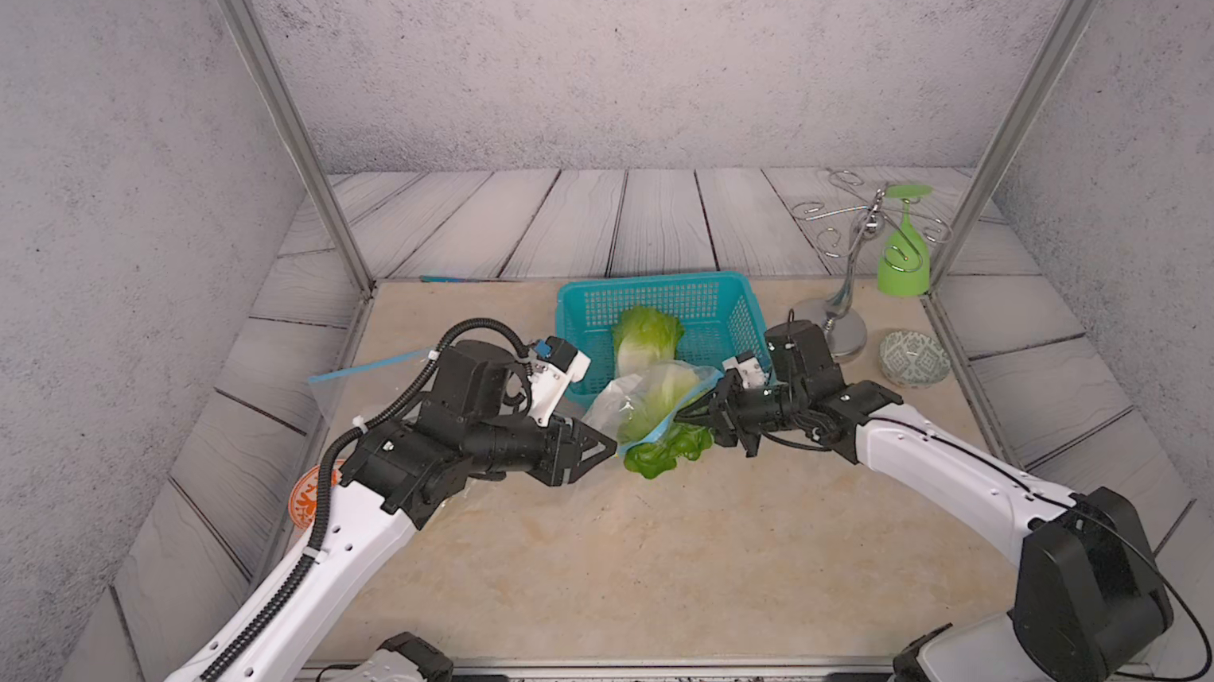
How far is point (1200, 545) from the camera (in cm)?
70.5
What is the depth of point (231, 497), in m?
0.844
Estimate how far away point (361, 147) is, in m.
1.040
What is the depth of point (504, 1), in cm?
87.0
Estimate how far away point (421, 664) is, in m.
0.645
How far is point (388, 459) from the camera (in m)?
0.493
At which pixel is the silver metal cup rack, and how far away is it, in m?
(857, 204), 0.932 m
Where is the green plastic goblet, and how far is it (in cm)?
(905, 262), 86.8 cm
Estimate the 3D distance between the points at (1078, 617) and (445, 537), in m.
0.761
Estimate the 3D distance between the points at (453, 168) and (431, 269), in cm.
25.6
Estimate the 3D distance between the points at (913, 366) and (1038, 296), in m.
0.219
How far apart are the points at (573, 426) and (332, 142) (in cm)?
73.6
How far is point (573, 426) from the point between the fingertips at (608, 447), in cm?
8.3
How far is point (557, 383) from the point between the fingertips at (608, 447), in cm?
11.2
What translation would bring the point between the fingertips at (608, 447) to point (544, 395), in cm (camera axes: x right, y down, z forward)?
-6.6, -6.7, -6.2
